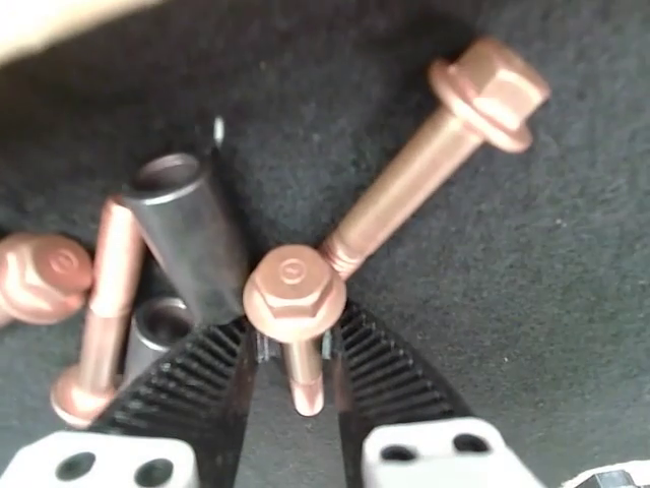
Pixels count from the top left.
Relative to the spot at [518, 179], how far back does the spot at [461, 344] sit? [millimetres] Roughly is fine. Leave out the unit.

30

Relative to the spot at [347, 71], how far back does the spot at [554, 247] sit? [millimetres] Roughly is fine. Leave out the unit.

21

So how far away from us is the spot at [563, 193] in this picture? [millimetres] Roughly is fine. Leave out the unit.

94

